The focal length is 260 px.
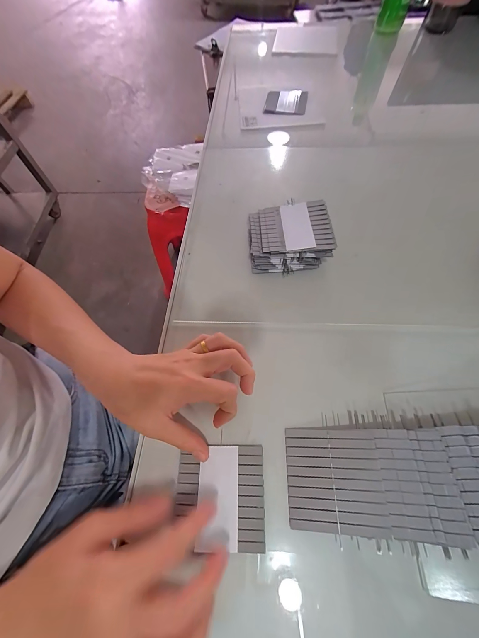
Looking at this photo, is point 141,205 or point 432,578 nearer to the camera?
point 432,578

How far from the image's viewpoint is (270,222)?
33.9 cm

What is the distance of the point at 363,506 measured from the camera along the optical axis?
0.219 metres

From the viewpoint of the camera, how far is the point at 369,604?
20.3cm

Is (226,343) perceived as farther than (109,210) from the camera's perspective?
No

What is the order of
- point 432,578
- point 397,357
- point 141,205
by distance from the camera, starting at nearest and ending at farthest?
point 432,578
point 397,357
point 141,205

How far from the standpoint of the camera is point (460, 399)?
0.266 metres

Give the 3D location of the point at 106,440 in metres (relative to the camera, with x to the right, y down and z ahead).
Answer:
(-0.182, 0.167, 0.367)

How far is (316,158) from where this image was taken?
460 mm

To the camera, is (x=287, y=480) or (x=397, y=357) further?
(x=397, y=357)

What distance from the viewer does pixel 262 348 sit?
0.301 m

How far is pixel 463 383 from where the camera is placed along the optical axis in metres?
0.272

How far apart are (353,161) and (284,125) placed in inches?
6.19

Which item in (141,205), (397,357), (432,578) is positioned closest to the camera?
(432,578)

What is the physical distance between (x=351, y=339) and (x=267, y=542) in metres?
0.208

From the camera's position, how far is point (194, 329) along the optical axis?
0.320m

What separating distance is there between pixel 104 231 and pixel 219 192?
1.438 m

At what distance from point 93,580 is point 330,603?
0.174 m

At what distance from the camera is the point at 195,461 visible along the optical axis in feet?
0.819

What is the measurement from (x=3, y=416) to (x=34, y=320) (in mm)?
101

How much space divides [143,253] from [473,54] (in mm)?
1426

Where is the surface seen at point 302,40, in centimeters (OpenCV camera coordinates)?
(16.7, -74.2, 68.9)

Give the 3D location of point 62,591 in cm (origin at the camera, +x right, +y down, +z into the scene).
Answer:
(-10.9, 16.9, 16.6)
